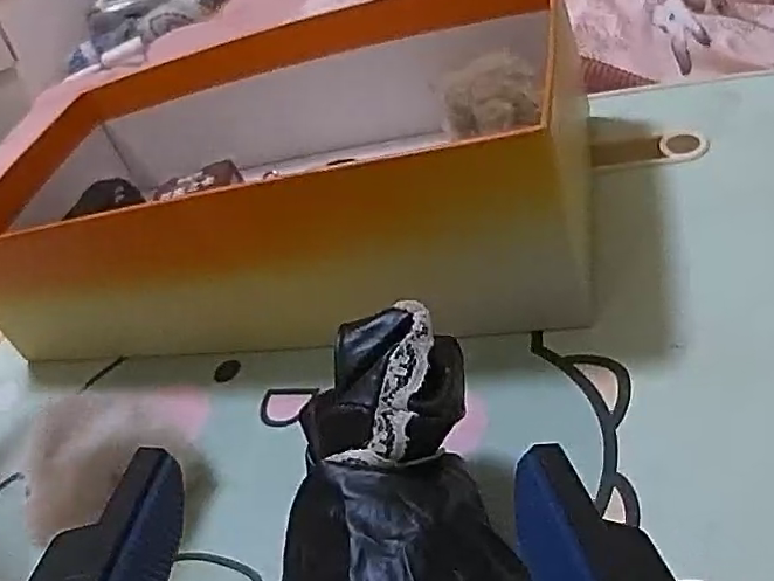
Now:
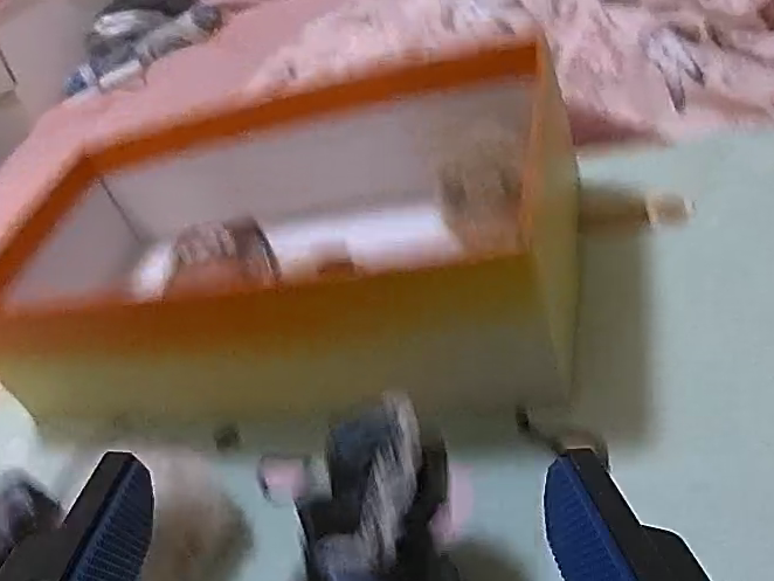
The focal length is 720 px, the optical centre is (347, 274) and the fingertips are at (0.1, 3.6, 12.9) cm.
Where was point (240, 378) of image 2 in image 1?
[243, 305]
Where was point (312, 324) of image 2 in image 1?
[319, 244]
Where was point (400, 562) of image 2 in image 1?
[411, 451]
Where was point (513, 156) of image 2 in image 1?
[525, 84]
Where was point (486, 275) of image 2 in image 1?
[504, 180]
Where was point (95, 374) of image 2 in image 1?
[92, 311]
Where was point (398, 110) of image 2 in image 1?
[406, 42]
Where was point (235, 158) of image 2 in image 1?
[240, 96]
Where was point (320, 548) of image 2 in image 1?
[327, 461]
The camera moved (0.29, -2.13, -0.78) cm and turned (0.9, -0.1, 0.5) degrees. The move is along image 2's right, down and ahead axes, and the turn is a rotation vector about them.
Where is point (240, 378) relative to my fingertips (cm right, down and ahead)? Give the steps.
Same point in image 1: (243, 305)
Lens distortion: small
With the camera's turn undone = (243, 305) rotated by (-0.9, 0.1, -0.5) degrees = (245, 317)
Disparity in y = 317 - 378 = -61 px
Pixels from centre = 317 - 274 = 43 px
Depth = (focal length * move down - pixels from centre * move ahead) / disparity = (720 * (-2.13) - 43 * (-0.78)) / (-61) = (-1533.6 - (-33.54)) / (-61) = -1500.06 / (-61) = 24.6 cm
Right of the camera = (x - centre x) * depth / focal length = (240 - 347) * 24.6 / 720 = -3.7 cm
Down from the camera = (y - centre y) * depth / focal length = (378 - 274) * 24.6 / 720 = 3.6 cm
From the fingertips = (right, down, depth) - fingertips = (-3.7, 3.6, 24.6) - (0.1, 3.6, 12.9) = (-3.8, 0.0, 11.7) cm
Between the fingers? no
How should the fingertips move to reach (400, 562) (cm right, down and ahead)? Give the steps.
Same point in image 1: (411, 451)
Lens distortion: too large to triangulate
Depth by eye ~ 13.5 cm
Right of the camera ~ 1.1 cm
Down from the camera ~ 5.8 cm
From the fingertips = (right, down, depth) - fingertips = (1.1, 5.8, 13.5) - (0.1, 3.6, 12.9) = (1.0, 2.2, 0.6) cm
Between the fingers? no
